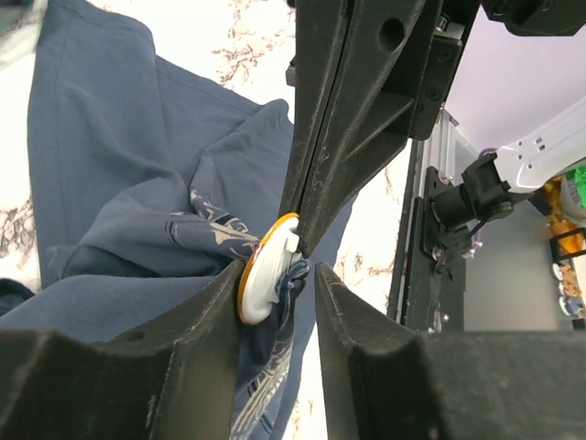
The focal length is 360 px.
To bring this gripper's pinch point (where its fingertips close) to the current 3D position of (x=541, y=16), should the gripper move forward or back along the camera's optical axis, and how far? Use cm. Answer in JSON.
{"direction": "forward", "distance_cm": 4.3}

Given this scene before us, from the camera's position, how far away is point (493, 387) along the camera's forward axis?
0.031m

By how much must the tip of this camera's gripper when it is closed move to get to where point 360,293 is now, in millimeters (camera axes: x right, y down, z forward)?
(87, 68, 300)

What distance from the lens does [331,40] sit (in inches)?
4.66

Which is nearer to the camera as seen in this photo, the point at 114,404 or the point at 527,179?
the point at 114,404

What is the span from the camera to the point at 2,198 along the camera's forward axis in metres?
0.267

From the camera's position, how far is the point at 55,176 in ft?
0.956

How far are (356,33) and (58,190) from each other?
0.278 metres

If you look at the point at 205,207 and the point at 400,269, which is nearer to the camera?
the point at 205,207

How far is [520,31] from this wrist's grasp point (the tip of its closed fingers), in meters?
0.193

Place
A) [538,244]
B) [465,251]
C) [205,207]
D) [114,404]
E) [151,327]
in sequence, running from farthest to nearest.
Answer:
[538,244] → [465,251] → [205,207] → [151,327] → [114,404]

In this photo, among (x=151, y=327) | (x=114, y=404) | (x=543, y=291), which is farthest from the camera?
(x=543, y=291)

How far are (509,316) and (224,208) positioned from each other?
562 millimetres

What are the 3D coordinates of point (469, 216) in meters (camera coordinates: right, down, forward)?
(0.275, -0.012, 0.565)

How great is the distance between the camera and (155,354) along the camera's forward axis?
0.177ft

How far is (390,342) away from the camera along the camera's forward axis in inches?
2.79

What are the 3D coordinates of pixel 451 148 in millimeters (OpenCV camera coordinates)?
(333, -163, 761)

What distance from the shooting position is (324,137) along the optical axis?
125 millimetres

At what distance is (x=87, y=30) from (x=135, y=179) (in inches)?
6.58

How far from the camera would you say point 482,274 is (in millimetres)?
641

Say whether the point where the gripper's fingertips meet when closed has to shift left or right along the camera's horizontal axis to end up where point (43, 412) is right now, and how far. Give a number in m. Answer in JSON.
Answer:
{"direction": "left", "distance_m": 0.018}

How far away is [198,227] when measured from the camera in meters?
0.172

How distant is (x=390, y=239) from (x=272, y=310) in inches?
16.49

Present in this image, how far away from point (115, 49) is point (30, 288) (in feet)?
0.805

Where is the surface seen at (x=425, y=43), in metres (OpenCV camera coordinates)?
(0.048, -0.066, 0.130)

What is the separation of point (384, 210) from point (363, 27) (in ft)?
1.468
